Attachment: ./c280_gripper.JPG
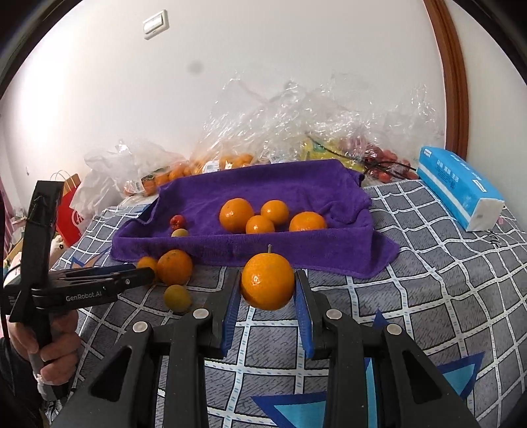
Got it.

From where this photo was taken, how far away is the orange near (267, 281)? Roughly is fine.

~10 cm.

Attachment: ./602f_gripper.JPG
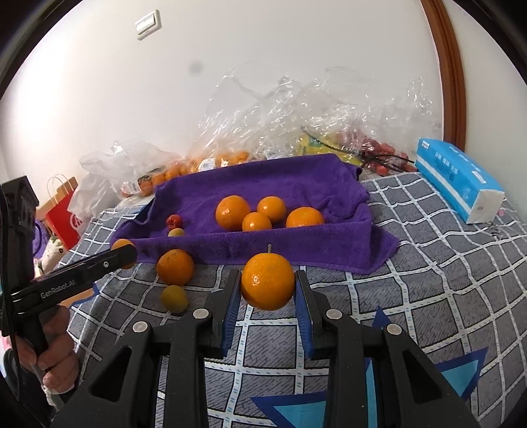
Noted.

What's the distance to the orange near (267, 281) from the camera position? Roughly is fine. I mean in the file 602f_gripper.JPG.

~10 cm.

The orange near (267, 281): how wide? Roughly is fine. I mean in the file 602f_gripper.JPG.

~3 cm.

